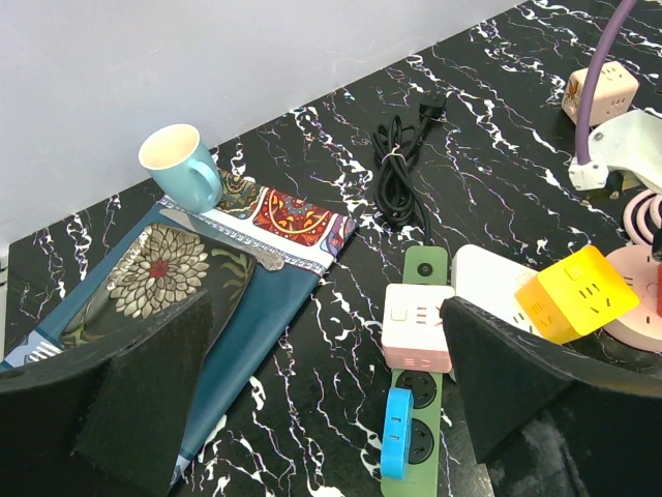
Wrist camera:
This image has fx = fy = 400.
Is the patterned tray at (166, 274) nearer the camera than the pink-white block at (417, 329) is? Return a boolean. false
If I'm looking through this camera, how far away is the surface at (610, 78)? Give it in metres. 0.491
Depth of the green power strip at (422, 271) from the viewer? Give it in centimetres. 42.8
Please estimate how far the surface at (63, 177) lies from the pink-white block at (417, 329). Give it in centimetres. 56.1
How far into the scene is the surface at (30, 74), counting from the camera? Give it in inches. 18.9
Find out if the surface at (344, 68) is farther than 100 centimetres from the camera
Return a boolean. false
